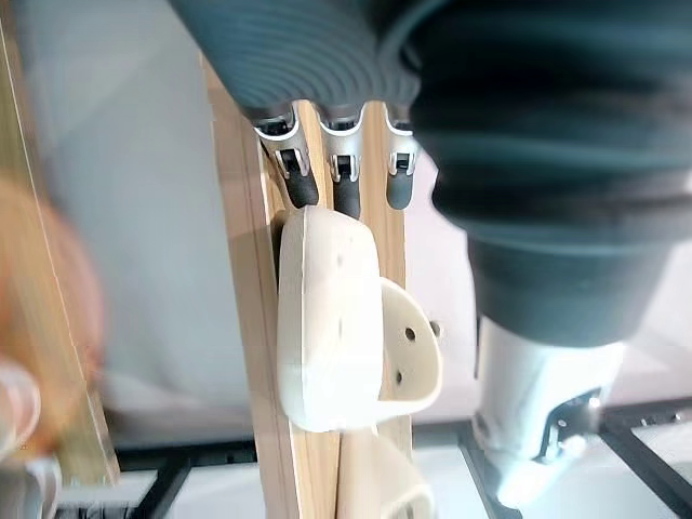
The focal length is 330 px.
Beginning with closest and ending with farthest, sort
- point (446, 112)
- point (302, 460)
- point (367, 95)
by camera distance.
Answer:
1. point (446, 112)
2. point (367, 95)
3. point (302, 460)

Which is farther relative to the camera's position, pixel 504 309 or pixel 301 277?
pixel 301 277

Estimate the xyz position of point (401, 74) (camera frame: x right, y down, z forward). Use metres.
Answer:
(0.009, -0.039, 0.065)

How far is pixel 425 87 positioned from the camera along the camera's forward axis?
2.10 inches

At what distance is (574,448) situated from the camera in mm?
70

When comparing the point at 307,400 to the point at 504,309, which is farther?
the point at 307,400

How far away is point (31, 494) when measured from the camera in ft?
1.05

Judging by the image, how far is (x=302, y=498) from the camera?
0.13 metres

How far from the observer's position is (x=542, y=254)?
0.05 meters

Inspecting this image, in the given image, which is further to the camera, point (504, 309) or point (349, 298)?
point (349, 298)

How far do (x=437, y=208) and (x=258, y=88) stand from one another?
0.171 feet

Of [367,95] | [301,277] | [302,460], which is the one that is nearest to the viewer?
[367,95]

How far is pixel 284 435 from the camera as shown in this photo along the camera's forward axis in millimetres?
120

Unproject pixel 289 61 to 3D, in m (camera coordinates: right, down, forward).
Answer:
(-0.014, -0.042, 0.067)

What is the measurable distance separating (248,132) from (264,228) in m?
0.03

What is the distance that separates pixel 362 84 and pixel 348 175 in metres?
0.07

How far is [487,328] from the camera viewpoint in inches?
2.59

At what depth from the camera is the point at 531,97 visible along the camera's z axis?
1.61 inches

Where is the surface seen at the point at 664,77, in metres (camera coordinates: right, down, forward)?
(0.035, -0.022, 0.037)

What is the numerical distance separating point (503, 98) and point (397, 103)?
3.9cm

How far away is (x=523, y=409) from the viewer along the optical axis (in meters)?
0.06

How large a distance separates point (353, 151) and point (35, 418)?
418 millimetres
